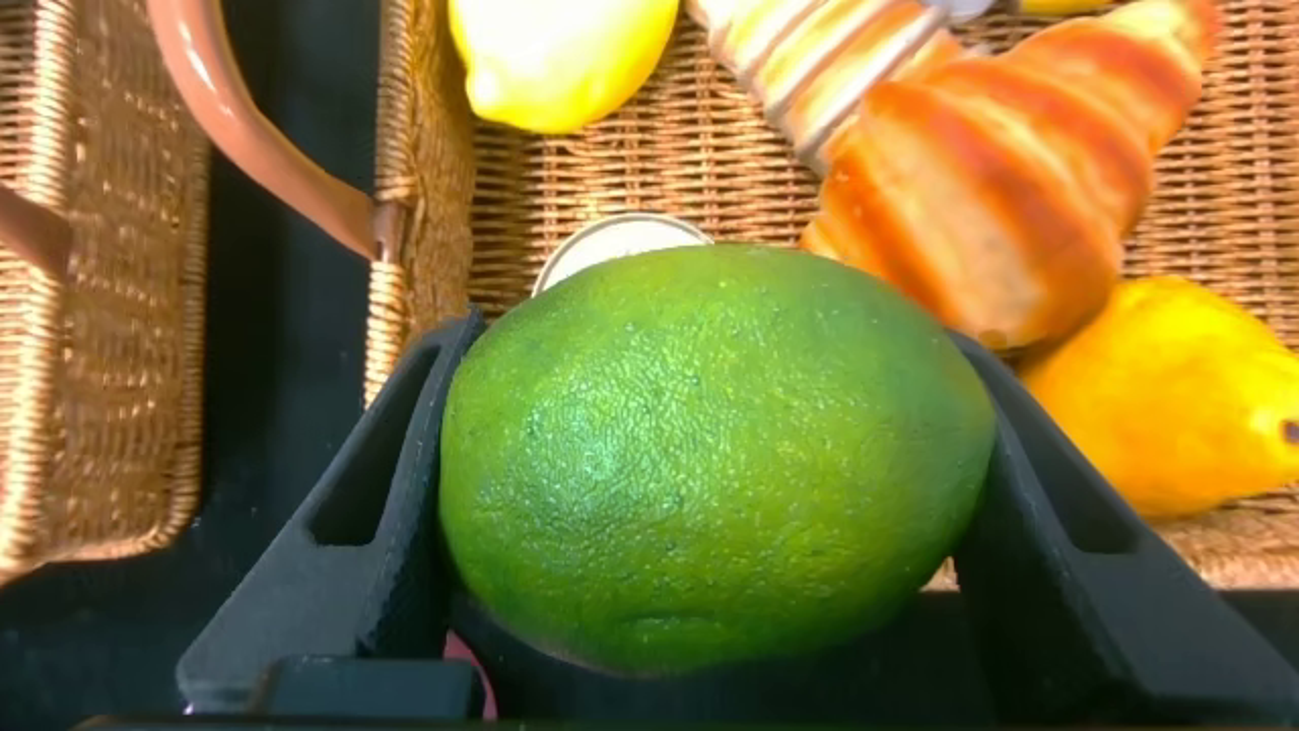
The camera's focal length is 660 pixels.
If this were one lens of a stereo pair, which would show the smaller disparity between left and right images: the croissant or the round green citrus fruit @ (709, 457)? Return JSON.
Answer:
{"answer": "the croissant"}
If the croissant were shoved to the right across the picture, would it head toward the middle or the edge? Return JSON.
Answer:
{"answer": "the edge"}
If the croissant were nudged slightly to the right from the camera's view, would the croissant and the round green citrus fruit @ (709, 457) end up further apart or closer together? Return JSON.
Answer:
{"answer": "further apart"}
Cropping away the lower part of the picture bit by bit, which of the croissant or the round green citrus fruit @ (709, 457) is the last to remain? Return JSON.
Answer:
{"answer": "the croissant"}
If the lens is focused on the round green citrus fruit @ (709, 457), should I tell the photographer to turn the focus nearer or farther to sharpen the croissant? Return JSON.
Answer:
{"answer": "farther"}
